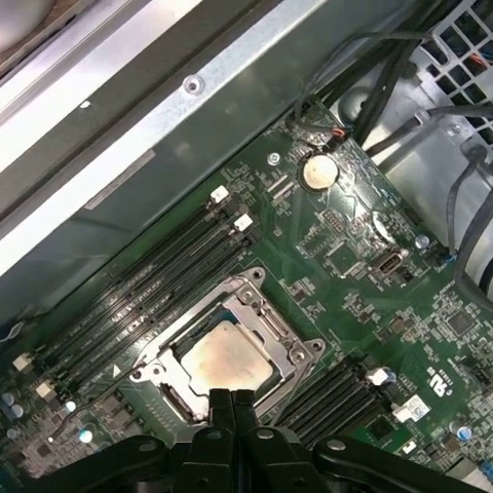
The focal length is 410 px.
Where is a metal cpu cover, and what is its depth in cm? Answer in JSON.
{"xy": [232, 343], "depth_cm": 23.5}
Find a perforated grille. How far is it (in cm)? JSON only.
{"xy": [483, 50], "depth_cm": 20.4}
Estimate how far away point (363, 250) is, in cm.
24.2
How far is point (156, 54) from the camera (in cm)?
9.4
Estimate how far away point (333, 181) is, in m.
0.236
